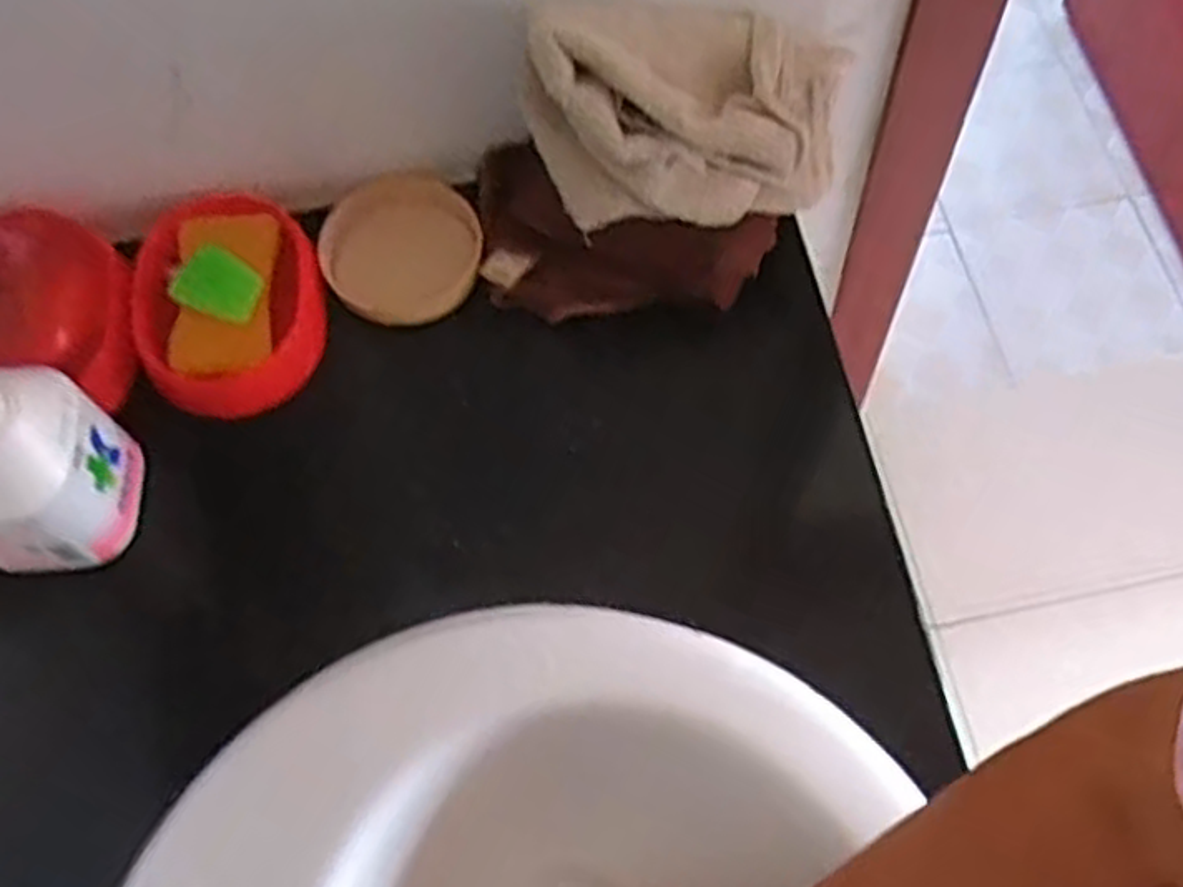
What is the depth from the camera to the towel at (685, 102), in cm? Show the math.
Edge pixels: (521, 107), (836, 107)
Physical span parallel to the image plane ≈ 17.5 cm
Span in the image = 836 - 521 = 315 px
Focal length ≈ 1030 px
Distance = focal length × physical span / span in the image = 1030 × 17.5 / 315 = 57.2 cm
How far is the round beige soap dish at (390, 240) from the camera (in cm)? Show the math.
Edge pixels: (316, 249), (483, 249)
Physical span parallel to the image plane ≈ 10.2 cm
Span in the image = 483 - 316 = 167 px
Distance = focal length × physical span / span in the image = 1030 × 10.2 / 167 = 62.9 cm
